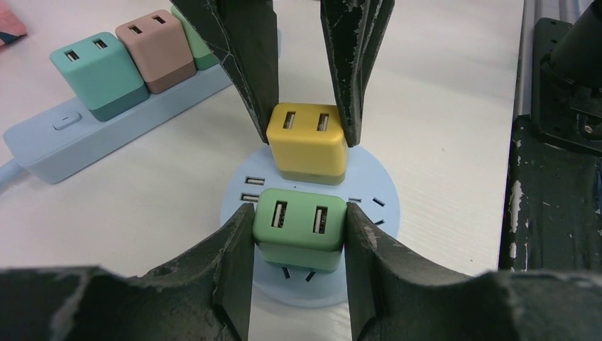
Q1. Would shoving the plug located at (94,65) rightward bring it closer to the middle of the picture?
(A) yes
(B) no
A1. (A) yes

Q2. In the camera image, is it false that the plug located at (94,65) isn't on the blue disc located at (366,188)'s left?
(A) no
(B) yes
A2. (B) yes

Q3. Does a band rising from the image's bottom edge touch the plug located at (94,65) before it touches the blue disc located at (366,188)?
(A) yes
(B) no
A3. (B) no

